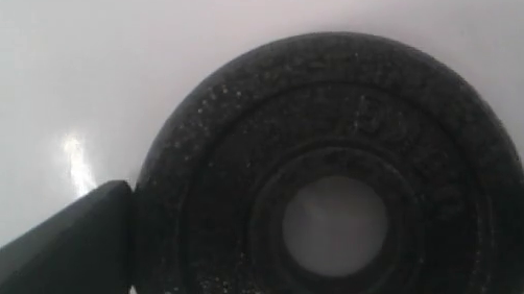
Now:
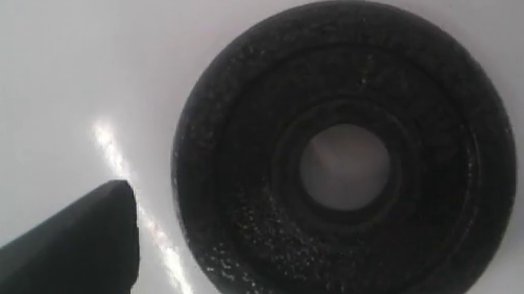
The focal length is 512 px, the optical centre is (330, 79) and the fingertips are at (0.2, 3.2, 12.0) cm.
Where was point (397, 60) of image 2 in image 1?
[394, 101]
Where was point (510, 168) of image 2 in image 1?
out of view
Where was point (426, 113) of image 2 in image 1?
[428, 161]
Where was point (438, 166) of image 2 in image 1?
[444, 223]
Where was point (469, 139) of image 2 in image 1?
[478, 191]
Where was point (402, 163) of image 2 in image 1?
[402, 220]
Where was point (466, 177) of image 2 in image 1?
[475, 236]
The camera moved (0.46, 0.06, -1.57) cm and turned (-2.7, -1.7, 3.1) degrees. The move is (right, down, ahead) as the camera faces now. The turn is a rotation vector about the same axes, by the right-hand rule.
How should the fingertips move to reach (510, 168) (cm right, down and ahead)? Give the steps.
Match in image 1: out of view, so can't triangulate
Depth by eye ≈ 14.5 cm
Right of the camera = (x − centre x) × depth ÷ focal length = (510 − 330) × 14.5 ÷ 512 = 5.1 cm
Down from the camera = (y − centre y) × depth ÷ focal length = (168 − 79) × 14.5 ÷ 512 = 2.5 cm
From the fingertips = (right, down, depth) − fingertips = (5.1, 2.5, 14.5) − (0.2, 3.2, 12.0) = (4.9, -0.7, 2.5) cm
Would closing now pinch that exact spot? no
